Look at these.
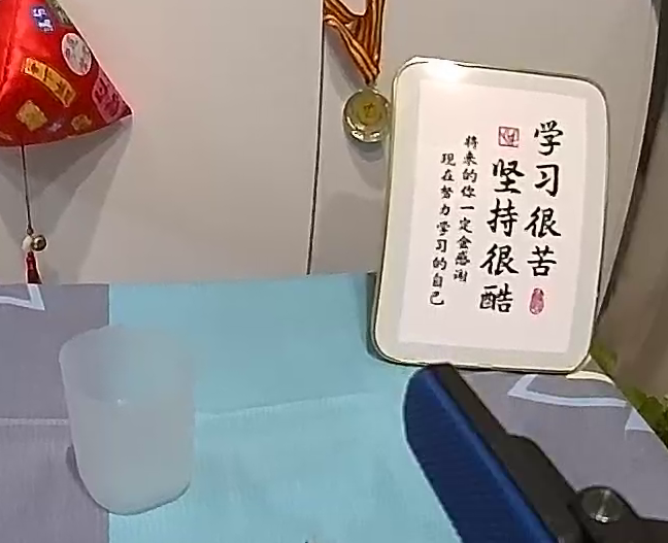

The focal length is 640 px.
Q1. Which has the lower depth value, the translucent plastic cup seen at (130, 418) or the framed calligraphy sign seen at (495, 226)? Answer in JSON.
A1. {"result": "translucent plastic cup"}

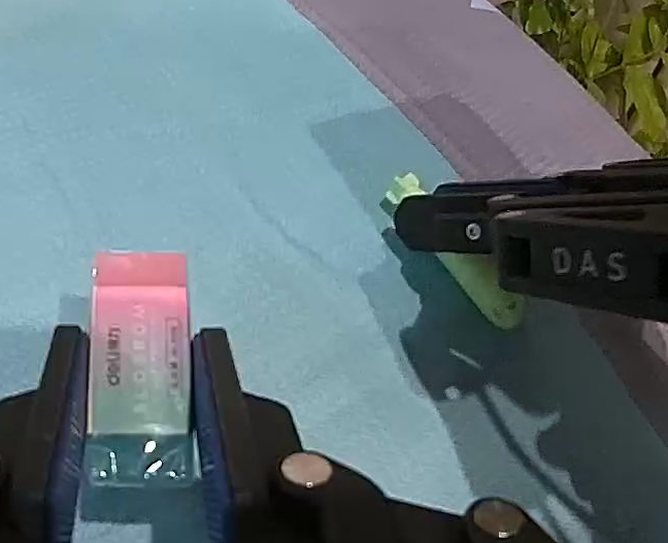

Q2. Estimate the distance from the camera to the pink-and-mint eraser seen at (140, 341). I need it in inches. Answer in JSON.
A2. {"result_in": 4.5}

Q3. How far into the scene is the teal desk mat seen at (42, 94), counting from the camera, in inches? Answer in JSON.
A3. {"result_in": 8.5}

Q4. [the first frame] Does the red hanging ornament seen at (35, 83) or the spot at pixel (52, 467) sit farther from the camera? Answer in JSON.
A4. {"result": "red hanging ornament seen at (35, 83)"}

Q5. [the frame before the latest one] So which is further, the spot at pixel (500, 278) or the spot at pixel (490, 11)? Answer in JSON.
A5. {"result": "spot at pixel (490, 11)"}

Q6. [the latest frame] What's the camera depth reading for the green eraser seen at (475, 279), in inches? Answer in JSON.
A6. {"result_in": 8.3}

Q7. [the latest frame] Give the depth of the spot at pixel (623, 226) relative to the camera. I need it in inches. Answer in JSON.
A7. {"result_in": 4.8}

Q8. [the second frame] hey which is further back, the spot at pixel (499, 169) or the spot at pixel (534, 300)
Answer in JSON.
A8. {"result": "spot at pixel (499, 169)"}

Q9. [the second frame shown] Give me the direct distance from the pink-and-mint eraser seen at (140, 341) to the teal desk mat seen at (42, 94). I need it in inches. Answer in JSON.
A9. {"result_in": 5.8}

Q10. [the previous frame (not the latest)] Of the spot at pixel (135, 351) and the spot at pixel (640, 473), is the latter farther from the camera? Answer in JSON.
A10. {"result": true}

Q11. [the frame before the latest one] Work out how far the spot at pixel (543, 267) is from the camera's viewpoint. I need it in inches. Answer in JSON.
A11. {"result_in": 19.9}

